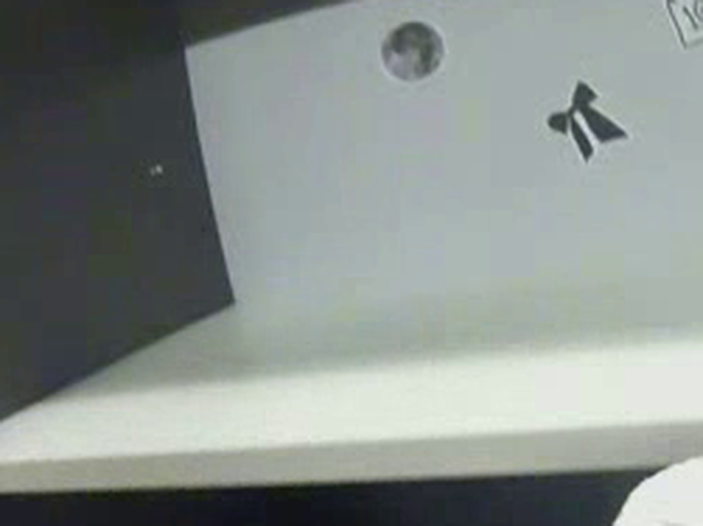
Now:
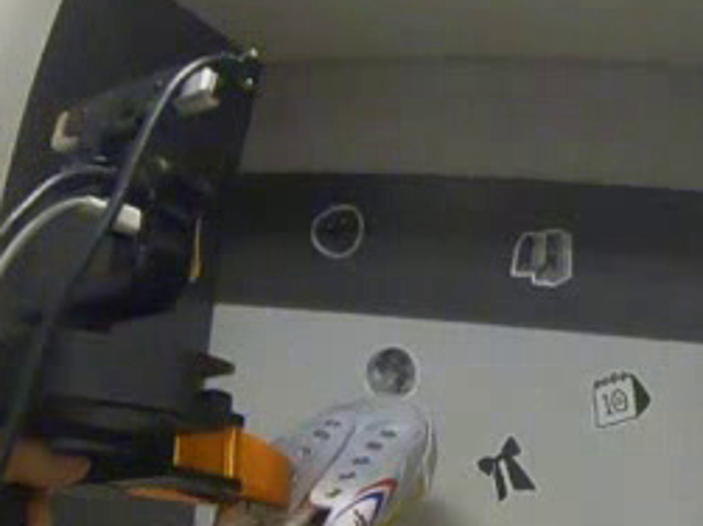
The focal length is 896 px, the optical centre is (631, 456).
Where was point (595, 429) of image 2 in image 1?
[682, 49]
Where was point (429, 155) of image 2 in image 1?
out of view
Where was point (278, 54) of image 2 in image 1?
out of view
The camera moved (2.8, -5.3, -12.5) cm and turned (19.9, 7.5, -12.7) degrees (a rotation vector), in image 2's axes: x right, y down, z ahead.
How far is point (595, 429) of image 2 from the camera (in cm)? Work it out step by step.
Match in image 1: (682, 49)
Lens distortion: too large to triangulate
Depth ≈ 63.2 cm
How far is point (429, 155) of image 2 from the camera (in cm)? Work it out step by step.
Match in image 1: out of view, so can't triangulate
Depth ≈ 62.8 cm
